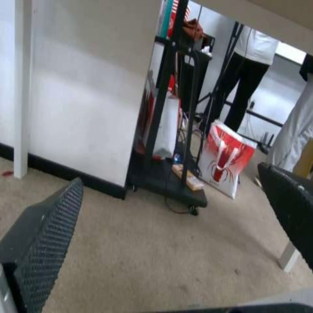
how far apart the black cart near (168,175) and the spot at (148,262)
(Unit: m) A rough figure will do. 0.47 metres
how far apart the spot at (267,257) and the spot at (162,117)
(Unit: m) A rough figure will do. 0.73 metres
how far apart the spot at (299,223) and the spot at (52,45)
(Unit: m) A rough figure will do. 0.90 metres
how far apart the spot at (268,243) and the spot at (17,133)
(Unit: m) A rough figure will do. 1.25 metres
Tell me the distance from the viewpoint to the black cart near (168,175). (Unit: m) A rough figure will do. 1.15 metres
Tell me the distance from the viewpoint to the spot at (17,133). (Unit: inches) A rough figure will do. 31 inches
